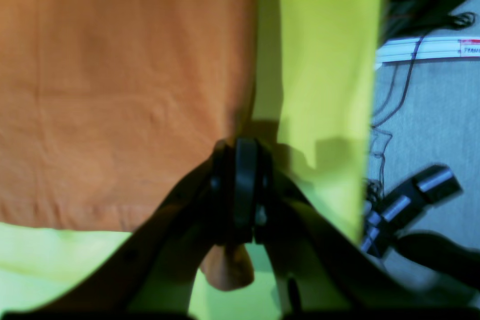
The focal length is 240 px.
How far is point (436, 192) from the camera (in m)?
0.76
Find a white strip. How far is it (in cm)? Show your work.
Pixel: (433, 48)
Endpoints: (432, 37), (434, 58)
Apparent size = sqrt((434 - 432)**2 + (58 - 37)**2) = 21 px
Physical size ~ 6.6 cm
Distance = focal length * physical size / apparent size = 240 * 6.6 / 21 = 75.4 cm
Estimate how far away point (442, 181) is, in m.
0.75
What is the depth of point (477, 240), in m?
0.79
